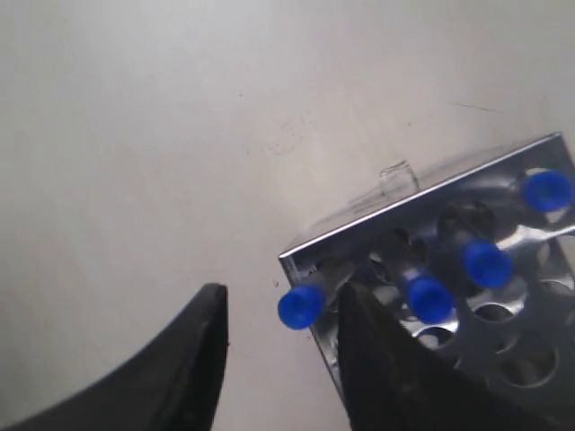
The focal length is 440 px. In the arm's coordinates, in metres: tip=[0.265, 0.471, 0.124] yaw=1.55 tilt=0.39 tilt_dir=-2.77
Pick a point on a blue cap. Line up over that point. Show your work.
Blue cap: at (548, 190)
Spot straight below the gripper: (287, 309)
Gap right in the image ≈ 0.071 m
Gap up in the image ≈ 0.035 m
Image right, in the arm's axes = (cos(yaw), sin(yaw)) = (cos(1.55), sin(1.55)) = (0.021, 1.000)
Image up, in the arm's axes = (-sin(yaw), cos(yaw)) = (-1.000, 0.021)
Move = gap right × image right + gap up × image up = 0.071 × (0.021, 1.000) + 0.035 × (-1.000, 0.021) = (-0.034, 0.072) m
New position = tip + move = (0.265, 0.471) + (-0.034, 0.072) = (0.231, 0.543) m
Length of the move = √((-0.034)² + 0.072²) = 0.080 m
Lined up to begin with (within 0.02 m)? 0.080 ≥ 0.02, so no
